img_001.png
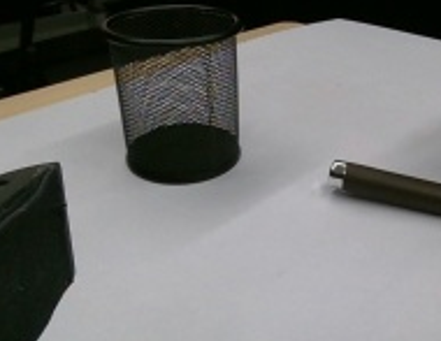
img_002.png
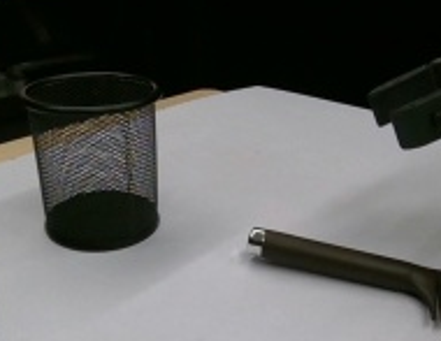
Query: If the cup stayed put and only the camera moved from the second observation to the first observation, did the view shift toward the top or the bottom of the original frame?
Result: the bottom
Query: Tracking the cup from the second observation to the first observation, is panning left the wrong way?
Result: yes
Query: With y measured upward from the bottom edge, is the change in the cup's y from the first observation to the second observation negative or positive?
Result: negative
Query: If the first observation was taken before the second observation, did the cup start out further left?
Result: no
